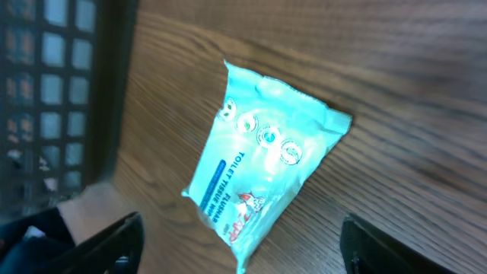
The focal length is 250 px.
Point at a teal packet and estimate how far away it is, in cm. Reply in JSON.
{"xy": [278, 129], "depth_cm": 14.3}
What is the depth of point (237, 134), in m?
0.151
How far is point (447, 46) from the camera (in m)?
0.108
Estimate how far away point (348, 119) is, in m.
0.133
